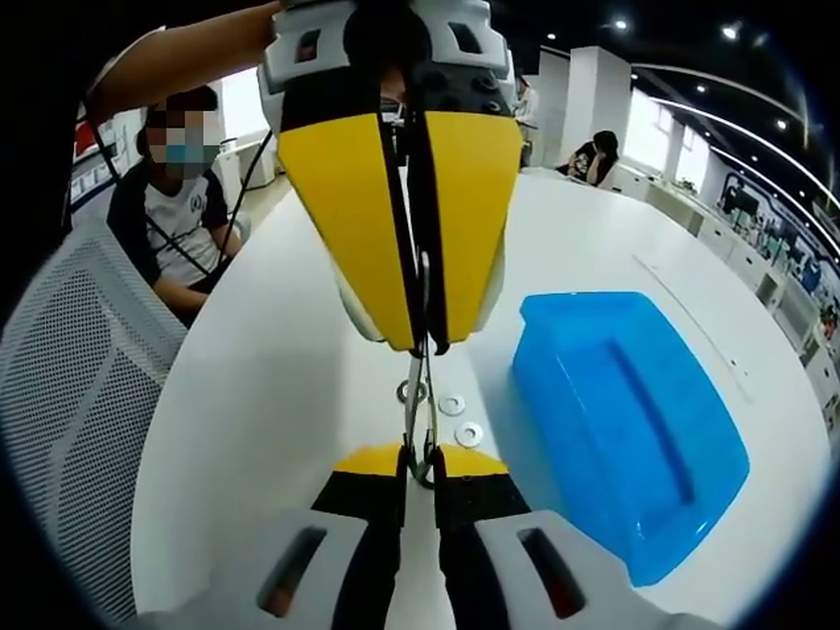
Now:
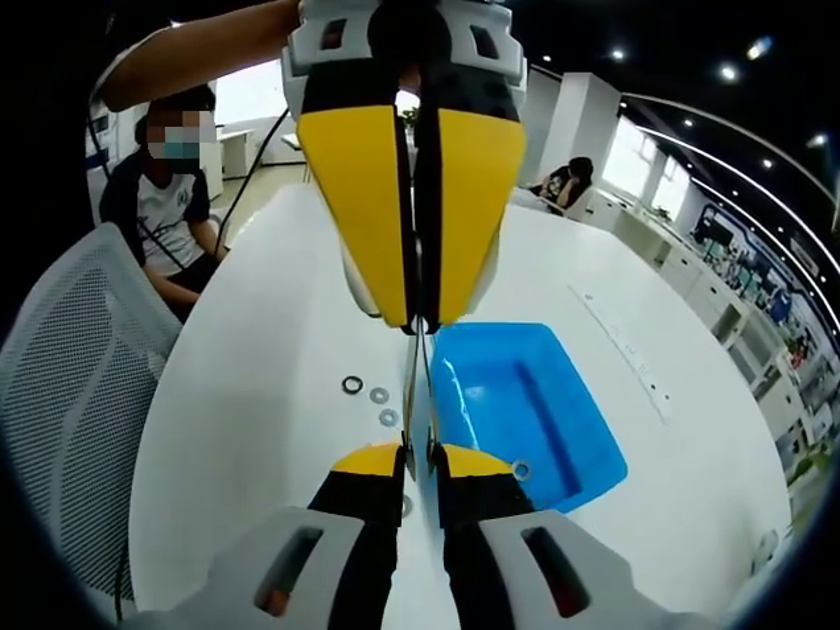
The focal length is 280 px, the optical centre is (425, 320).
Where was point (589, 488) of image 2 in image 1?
[705, 487]
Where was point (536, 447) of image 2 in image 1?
[646, 445]
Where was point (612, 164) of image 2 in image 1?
[631, 139]
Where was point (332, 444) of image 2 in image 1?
hidden
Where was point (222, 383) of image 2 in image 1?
[233, 398]
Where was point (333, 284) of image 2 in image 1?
hidden
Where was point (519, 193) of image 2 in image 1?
[549, 173]
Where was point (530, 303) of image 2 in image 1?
[600, 273]
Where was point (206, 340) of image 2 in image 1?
[215, 344]
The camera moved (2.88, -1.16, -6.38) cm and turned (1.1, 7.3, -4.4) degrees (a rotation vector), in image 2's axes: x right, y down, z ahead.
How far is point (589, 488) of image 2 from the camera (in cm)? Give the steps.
In image 1: (705, 487)
Lens distortion: too large to triangulate
Depth ~ 16.5 cm
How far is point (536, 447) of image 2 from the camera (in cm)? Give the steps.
In image 1: (646, 445)
Lens distortion: too large to triangulate
Depth ~ 20.9 cm
